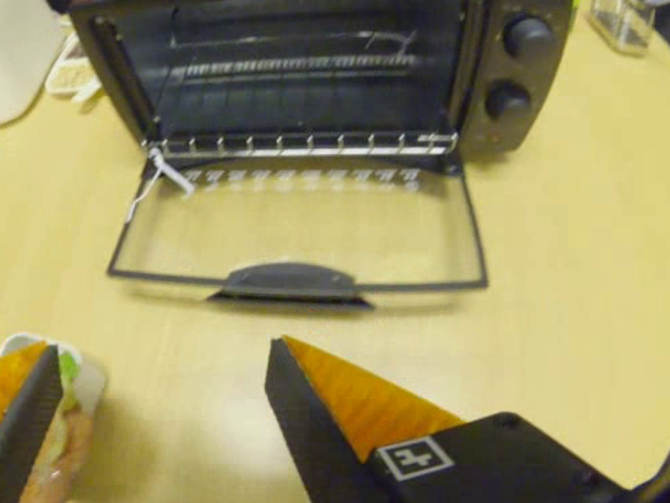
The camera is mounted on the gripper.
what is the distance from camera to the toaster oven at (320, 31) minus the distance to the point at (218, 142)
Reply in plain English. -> The camera's distance to the toaster oven at (320, 31) is greater than its distance to the point at (218, 142) by 5.3 centimetres.
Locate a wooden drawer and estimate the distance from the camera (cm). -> I can't spot any wooden drawer.
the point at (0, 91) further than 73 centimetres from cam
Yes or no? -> no
